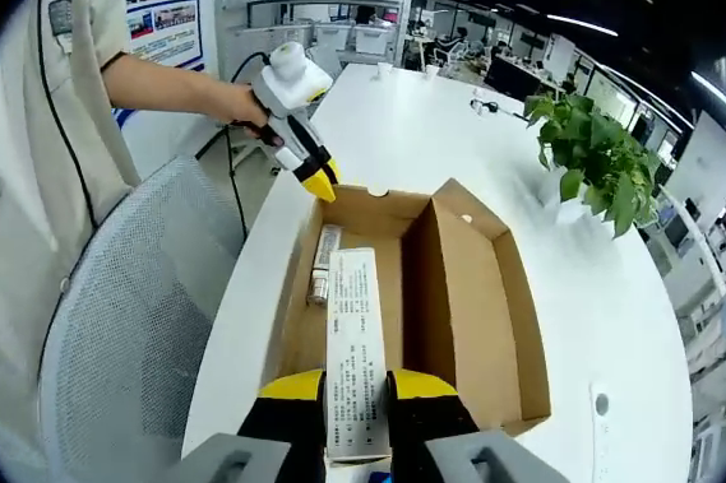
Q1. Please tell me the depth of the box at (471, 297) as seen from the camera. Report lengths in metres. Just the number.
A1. 0.284

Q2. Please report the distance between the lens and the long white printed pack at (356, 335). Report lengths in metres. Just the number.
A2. 0.121

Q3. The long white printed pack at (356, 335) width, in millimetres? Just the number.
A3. 26

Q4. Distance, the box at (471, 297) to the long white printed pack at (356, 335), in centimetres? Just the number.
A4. 20.9

